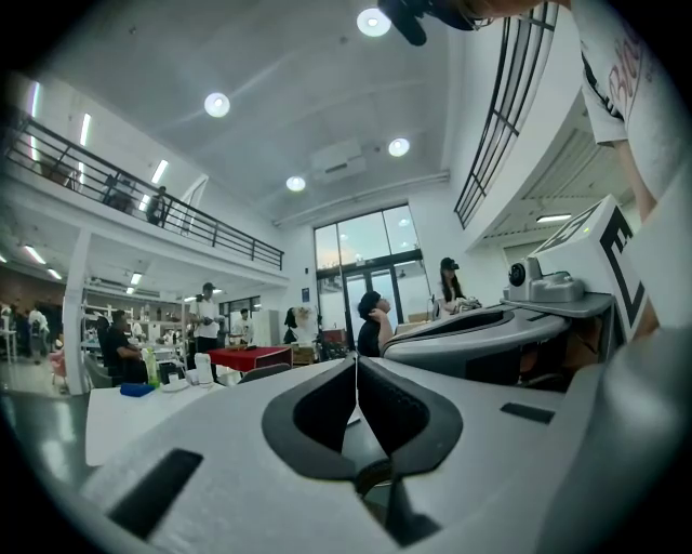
Prompt: Camera-to-pixel (371,289) range, in metres? Answer in a sentence.
Response: From the lens, pixel (371,289) is about 4.77m away.

Prompt: What's the depth of pixel (396,166) in this frame, in metres? Answer in a sentence.
Response: The photo places pixel (396,166) at a depth of 4.23m.

Prompt: How far is pixel (301,299) from me, looking through this camera, in metres? Answer in a sentence.
Response: From where the picture was taken, pixel (301,299) is about 5.09m away.

Prompt: What distance separates pixel (435,216) from the camera, in metres? Answer in a sentence.
Response: The depth of pixel (435,216) is 4.30m.

Prompt: How far is pixel (330,317) from me, looking through this camera, in metres? Answer in a sentence.
Response: The camera sees pixel (330,317) at a depth of 4.91m.

Prompt: how far pixel (301,299) from pixel (371,289)
Measure in metres. Answer in a sentence.
Response: Between pixel (301,299) and pixel (371,289), the distance is 2.24m.

Prompt: distance from camera to pixel (221,245), in metres? Answer in a sentence.
Response: Pixel (221,245) appears at a camera distance of 3.39m.

Prompt: What's the depth of pixel (436,202) in this frame, in metres? Answer in a sentence.
Response: Pixel (436,202) has a depth from the camera of 4.34m.

